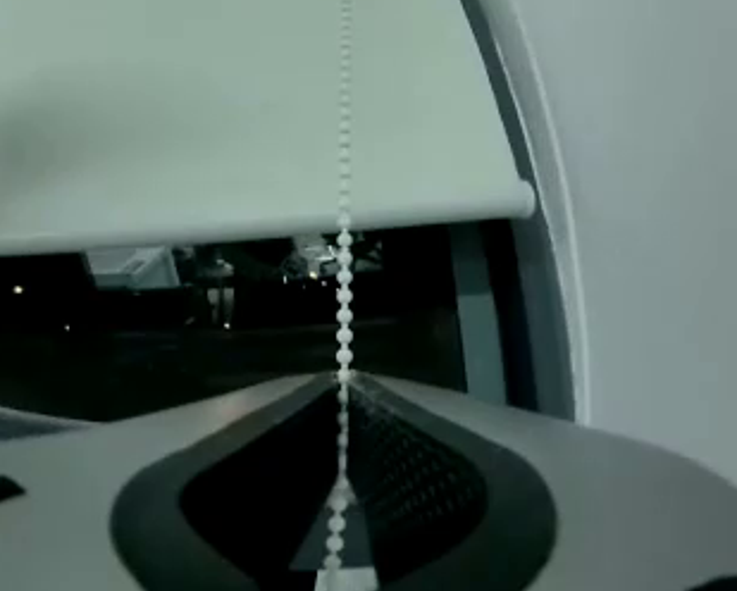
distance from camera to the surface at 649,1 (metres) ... 0.106
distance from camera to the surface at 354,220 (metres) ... 0.211
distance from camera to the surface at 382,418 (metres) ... 0.096
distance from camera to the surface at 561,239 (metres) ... 0.238
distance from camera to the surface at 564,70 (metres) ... 0.185
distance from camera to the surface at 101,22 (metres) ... 0.200
